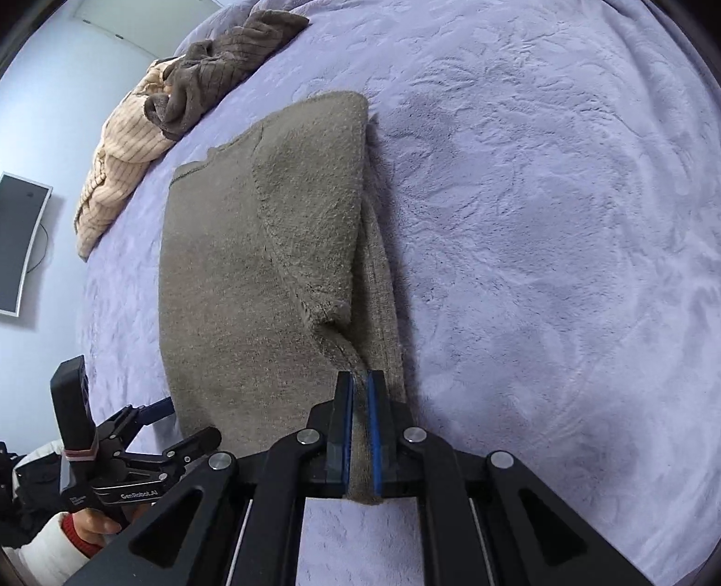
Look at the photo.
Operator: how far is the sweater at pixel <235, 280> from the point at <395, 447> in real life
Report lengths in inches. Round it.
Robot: Around 6 in, point to point.
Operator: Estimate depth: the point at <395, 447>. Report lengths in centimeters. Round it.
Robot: 7 cm or so.
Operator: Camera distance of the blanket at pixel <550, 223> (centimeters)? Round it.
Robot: It's 12 cm away.
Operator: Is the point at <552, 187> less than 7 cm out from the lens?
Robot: Nope.
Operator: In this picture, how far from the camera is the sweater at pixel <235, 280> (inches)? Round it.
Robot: Depth: 7 in.
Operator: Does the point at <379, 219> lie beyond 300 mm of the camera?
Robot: Nope.
